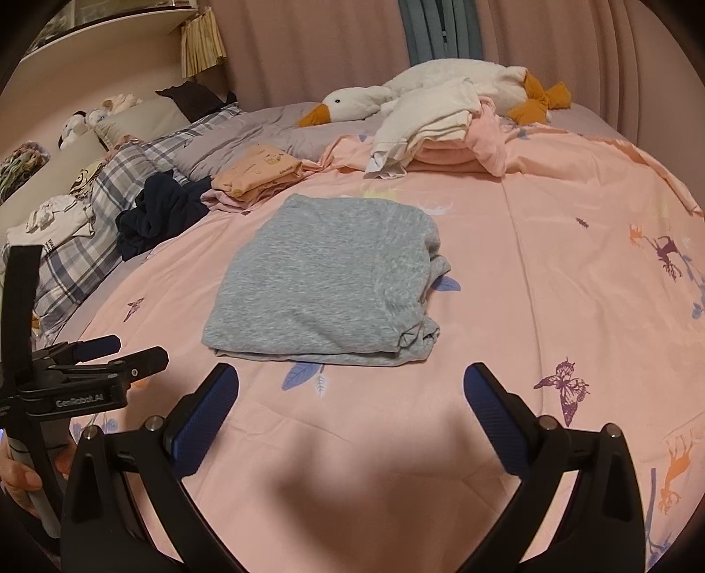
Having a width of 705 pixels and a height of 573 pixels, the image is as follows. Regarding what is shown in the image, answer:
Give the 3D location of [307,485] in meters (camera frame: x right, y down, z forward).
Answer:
(-0.033, 0.141, 0.156)

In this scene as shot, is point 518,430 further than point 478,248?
No

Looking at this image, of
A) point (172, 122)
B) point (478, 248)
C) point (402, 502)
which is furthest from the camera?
point (172, 122)

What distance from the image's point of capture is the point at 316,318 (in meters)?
0.224

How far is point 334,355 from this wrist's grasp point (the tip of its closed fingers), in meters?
0.103

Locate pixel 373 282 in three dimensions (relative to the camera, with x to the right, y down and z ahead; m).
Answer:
(0.018, -0.007, 0.239)

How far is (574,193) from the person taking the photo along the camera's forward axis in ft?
1.175

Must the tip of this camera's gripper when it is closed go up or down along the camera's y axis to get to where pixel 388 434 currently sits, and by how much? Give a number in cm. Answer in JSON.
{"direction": "down", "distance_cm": 6.9}

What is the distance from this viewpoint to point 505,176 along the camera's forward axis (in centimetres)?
42.9

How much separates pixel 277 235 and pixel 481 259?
242mm

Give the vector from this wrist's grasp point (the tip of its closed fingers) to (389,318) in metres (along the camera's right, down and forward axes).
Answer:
(0.026, -0.014, 0.078)

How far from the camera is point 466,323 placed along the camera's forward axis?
9.24 inches

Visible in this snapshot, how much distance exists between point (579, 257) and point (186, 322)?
0.517m

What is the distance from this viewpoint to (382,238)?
0.279 meters

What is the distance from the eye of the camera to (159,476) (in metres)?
0.043

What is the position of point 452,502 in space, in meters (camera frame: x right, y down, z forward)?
(0.065, 0.141, 0.130)

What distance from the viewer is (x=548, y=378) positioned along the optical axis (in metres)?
0.172

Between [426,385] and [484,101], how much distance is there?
20.03 inches

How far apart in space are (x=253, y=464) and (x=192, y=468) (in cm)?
13.9

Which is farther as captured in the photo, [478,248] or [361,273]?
[478,248]

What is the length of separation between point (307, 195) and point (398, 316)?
37.8cm

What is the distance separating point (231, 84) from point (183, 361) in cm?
165.2

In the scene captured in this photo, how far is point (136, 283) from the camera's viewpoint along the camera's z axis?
1.372ft

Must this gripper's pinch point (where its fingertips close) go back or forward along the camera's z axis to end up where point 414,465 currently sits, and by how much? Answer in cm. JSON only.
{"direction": "forward", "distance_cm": 2.7}

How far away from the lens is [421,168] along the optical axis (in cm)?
49.9

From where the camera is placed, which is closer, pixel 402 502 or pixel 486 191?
pixel 402 502

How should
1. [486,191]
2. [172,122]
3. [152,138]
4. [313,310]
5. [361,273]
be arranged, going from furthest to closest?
[172,122] > [152,138] > [486,191] > [361,273] > [313,310]
